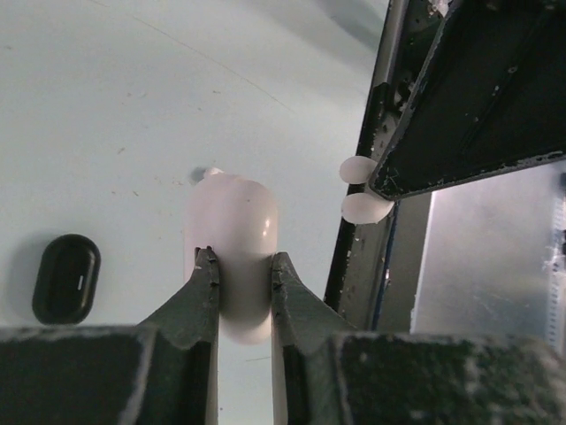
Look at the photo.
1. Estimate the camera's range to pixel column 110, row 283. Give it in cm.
29.1cm
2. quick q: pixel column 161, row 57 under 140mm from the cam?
no
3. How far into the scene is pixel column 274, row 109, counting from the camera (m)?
0.401m
